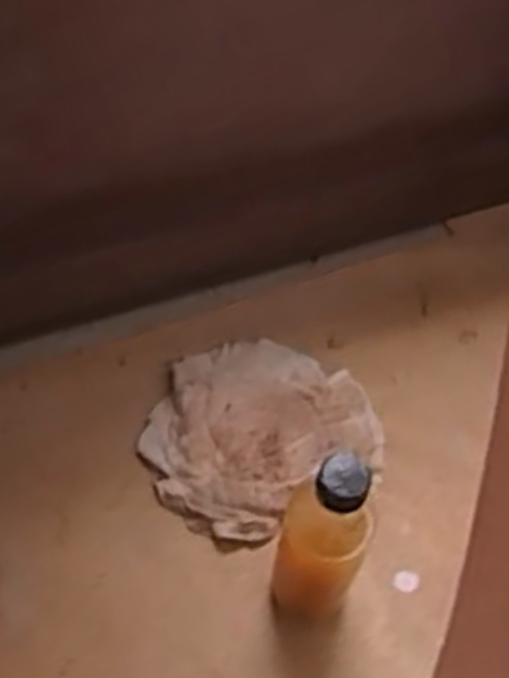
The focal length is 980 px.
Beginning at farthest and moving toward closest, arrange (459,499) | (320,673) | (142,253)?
1. (142,253)
2. (459,499)
3. (320,673)

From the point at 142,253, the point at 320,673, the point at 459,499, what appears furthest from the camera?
the point at 142,253

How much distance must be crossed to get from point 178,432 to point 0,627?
192 millimetres

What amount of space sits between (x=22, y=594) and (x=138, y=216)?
1.014 feet

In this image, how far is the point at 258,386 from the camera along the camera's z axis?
784 mm

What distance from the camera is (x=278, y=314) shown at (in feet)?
2.725

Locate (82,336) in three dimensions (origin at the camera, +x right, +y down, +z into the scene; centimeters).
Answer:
(-14.5, -0.2, 82.1)

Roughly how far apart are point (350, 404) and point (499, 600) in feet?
1.911

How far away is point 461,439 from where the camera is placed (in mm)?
764

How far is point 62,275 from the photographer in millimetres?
811

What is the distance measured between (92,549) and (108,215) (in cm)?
26.5

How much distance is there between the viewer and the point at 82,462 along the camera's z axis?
75.1cm

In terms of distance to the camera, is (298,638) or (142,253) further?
(142,253)

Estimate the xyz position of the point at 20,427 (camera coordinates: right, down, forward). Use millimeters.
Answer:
(-183, 70, 760)

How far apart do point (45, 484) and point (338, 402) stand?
23.8 centimetres

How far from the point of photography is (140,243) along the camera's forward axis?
0.815 m

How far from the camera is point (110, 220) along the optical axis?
792 millimetres

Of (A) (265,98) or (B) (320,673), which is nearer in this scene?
(B) (320,673)

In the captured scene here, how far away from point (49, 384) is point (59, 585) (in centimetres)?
16.6

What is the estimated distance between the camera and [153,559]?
71.5 cm

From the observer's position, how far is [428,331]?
843 mm

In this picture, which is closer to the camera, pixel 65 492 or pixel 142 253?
pixel 65 492

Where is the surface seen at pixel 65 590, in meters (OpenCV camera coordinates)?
(-0.136, 0.181, 0.697)
